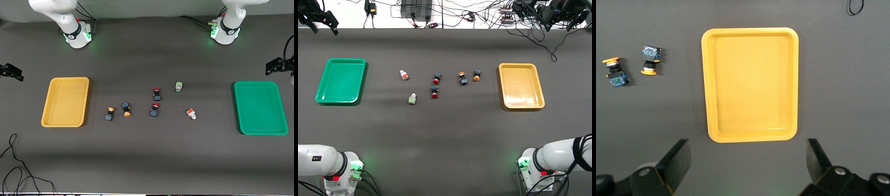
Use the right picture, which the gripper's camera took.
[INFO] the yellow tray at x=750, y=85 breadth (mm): 266
